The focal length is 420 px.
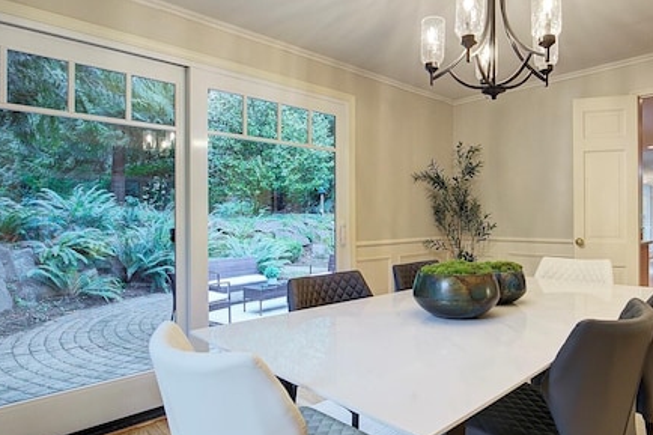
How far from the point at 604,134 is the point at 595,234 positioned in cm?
83

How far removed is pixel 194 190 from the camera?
2.87 metres

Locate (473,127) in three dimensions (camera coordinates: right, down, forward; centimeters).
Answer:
(160, -97, 442)

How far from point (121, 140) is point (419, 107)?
8.97ft

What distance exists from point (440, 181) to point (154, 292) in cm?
283

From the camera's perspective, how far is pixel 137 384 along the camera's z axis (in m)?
2.66

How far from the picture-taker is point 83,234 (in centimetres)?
258

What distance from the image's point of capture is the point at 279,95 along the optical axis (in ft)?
10.8

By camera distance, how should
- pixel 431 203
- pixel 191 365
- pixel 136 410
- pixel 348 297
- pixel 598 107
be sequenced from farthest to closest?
pixel 431 203
pixel 598 107
pixel 136 410
pixel 348 297
pixel 191 365

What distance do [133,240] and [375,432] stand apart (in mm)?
1798

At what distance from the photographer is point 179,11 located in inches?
111

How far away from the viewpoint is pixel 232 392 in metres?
0.87

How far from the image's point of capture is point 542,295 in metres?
2.00

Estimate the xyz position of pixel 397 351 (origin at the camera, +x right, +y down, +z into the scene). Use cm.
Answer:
(22, 40, 126)

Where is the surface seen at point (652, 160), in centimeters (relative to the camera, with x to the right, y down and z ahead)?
(724, -127, 849)

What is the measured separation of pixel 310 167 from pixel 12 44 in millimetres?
1878

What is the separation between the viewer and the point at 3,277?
2.37 meters

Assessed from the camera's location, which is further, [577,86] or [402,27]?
[577,86]

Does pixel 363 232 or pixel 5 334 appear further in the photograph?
pixel 363 232

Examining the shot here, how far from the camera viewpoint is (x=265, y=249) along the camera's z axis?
3269 mm

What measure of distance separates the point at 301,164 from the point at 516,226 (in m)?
2.23

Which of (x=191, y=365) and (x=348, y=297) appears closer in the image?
(x=191, y=365)

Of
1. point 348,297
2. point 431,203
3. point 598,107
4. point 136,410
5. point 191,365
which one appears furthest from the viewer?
point 431,203
